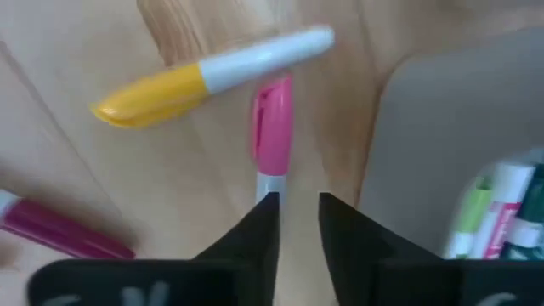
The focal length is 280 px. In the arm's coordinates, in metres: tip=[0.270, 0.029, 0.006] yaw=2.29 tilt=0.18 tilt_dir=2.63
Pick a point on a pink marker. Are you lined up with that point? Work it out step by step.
Pink marker: pixel (272, 127)
Where the gripper would land: (289, 184)
Gap right in the image ≈ -0.009 m
Gap up in the image ≈ 0.028 m
Image right, in the arm's axes = (cos(yaw), sin(yaw)) = (cos(2.29), sin(2.29)) = (-0.659, 0.752)
Image up, in the arm's axes = (-sin(yaw), cos(yaw)) = (-0.752, -0.659)
Move = gap right × image right + gap up × image up = -0.009 × (-0.659, 0.752) + 0.028 × (-0.752, -0.659) = (-0.015, -0.025) m
Goal = tip + move = (0.270, 0.029) + (-0.015, -0.025) = (0.255, 0.004) m
Length of the move = √((-0.015)² + (-0.025)²) = 0.029 m
Lined up (within 0.02 m)? 0.029 ≥ 0.02, so no
